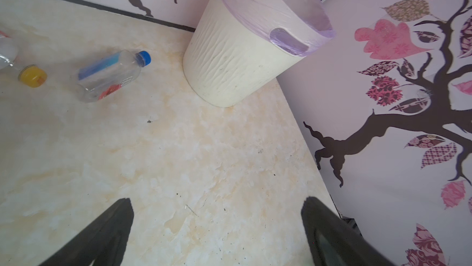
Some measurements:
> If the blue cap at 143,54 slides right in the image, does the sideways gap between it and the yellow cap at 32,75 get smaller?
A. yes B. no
B.
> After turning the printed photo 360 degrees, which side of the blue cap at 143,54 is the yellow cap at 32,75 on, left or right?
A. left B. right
A.
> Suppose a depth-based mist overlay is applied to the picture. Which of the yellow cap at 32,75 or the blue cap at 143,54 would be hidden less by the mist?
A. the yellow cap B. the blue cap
A.
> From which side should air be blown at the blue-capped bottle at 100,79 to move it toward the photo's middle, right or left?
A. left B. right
A.
